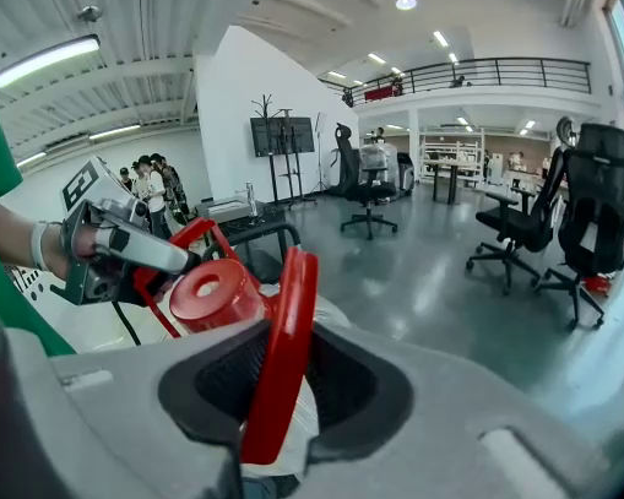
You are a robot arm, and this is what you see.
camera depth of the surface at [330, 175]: 406 centimetres
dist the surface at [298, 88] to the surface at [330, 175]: 201 centimetres
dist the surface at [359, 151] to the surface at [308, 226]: 179 centimetres
